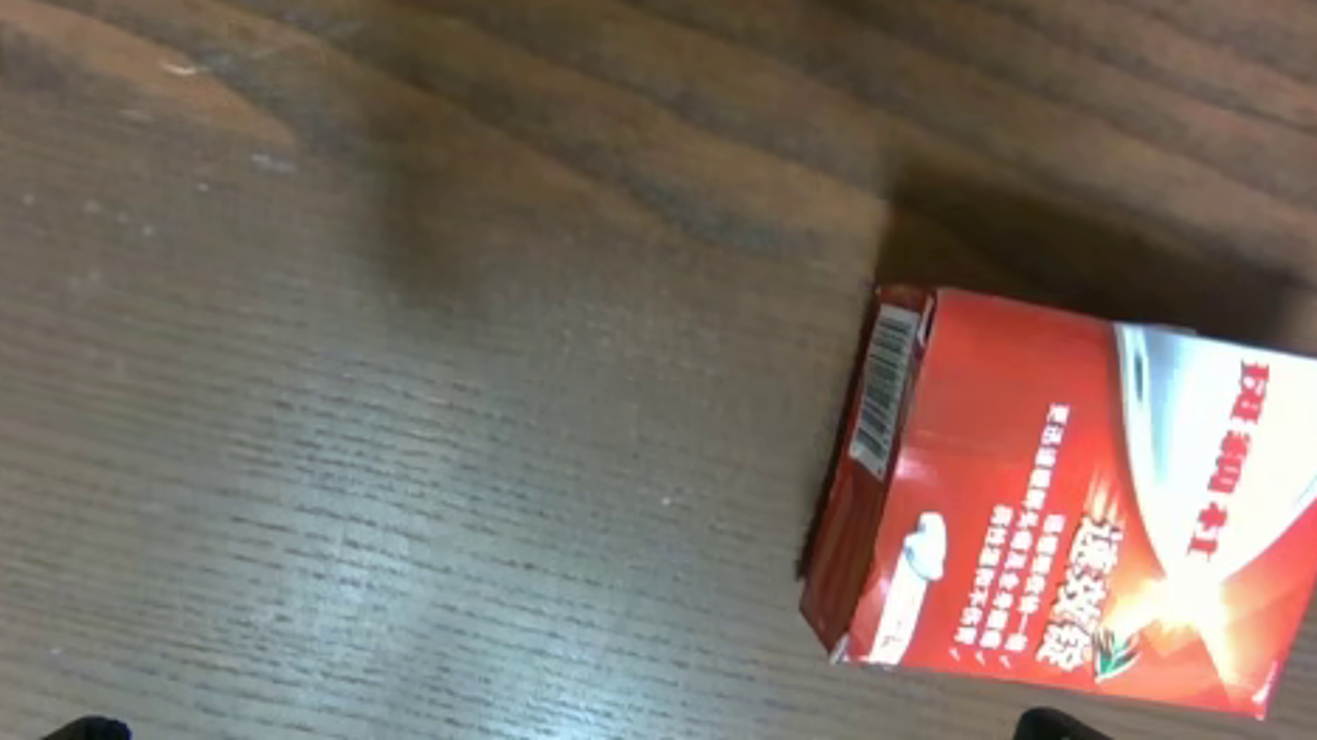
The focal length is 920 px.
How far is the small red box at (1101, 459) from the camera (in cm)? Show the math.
Actual size ~ 6.7 cm
Edge pixels: (1062, 685), (1125, 325)
Size in the image = sqrt((1125 - 1062)**2 + (685 - 325)**2) = 365 px
Distance = focal length * actual size / size in the image = 920 * 6.7 / 365 = 16.9 cm
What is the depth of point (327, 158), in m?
0.179
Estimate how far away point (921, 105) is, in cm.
17.7
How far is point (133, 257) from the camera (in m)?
0.183
